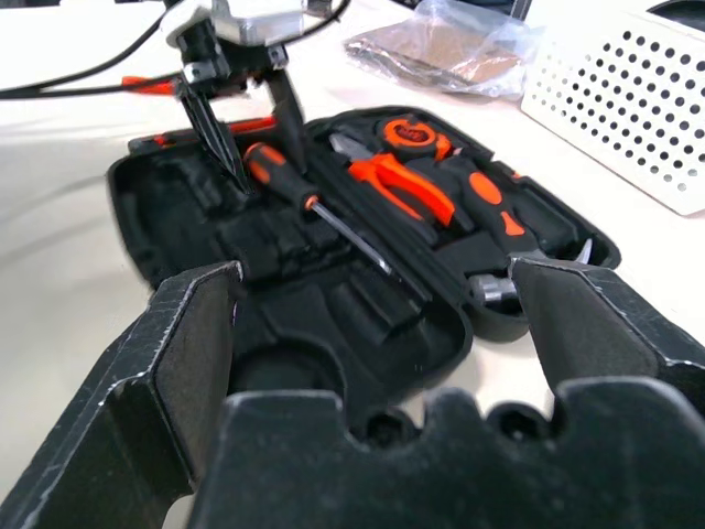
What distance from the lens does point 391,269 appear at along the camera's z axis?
255mm

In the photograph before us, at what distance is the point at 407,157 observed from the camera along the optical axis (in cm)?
35.5

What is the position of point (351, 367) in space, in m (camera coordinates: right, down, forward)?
(0.001, 0.050, 0.208)

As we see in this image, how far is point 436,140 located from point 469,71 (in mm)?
171

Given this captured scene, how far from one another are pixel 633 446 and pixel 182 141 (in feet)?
1.053

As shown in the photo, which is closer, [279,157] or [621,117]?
[279,157]

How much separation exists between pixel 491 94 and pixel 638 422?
1.696 feet

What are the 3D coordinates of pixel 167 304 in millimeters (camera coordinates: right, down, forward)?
(-29, 7, 70)

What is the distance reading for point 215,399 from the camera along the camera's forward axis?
0.075 meters

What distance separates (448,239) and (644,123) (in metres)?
0.247

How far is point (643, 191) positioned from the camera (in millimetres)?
408

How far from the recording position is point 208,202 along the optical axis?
28.0cm

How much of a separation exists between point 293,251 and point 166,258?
0.071 meters

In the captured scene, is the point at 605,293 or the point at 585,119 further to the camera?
the point at 585,119

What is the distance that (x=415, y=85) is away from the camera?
1.667ft

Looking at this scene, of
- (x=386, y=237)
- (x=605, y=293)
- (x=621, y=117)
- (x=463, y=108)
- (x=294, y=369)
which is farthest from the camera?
(x=463, y=108)

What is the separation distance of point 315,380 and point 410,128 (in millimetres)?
252

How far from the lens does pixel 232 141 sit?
11.54 inches

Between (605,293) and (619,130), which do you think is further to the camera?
(619,130)

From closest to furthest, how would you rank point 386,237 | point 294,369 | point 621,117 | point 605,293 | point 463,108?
1. point 605,293
2. point 294,369
3. point 386,237
4. point 621,117
5. point 463,108

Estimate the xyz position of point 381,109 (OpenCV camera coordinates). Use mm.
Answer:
(29, -136, 390)

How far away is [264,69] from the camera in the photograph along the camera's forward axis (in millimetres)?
294

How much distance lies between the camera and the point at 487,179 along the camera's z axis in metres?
0.331
